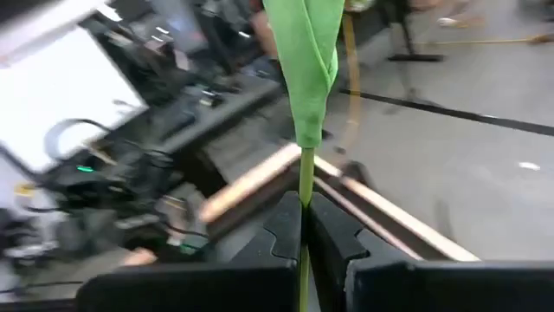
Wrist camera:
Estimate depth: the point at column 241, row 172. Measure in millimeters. 2740 millimeters
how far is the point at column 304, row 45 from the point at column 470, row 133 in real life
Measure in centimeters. 206.4 centimeters
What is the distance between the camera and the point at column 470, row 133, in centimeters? 177.0 centimeters
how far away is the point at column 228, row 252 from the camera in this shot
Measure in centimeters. 57.5 centimeters
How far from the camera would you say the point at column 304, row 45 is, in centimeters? 8.5 centimeters
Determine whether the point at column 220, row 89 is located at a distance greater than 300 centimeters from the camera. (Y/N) N
